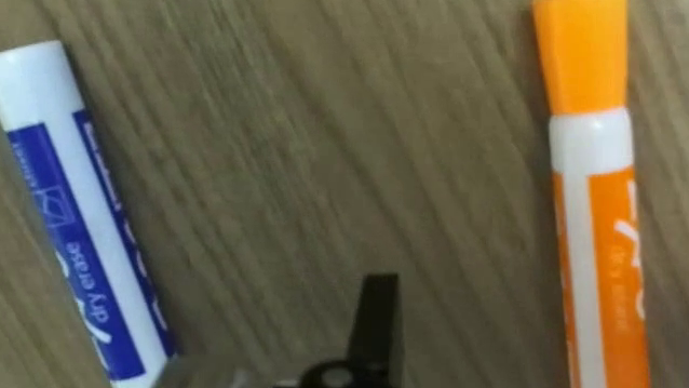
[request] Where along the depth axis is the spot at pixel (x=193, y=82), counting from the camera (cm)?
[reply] 19.5
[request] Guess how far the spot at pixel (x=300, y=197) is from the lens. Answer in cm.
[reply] 19.5
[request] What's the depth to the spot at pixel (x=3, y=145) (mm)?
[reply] 214
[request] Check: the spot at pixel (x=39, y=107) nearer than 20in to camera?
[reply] yes
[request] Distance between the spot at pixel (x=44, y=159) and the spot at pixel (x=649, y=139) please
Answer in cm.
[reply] 13.7
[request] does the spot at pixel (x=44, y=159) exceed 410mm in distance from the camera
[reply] no
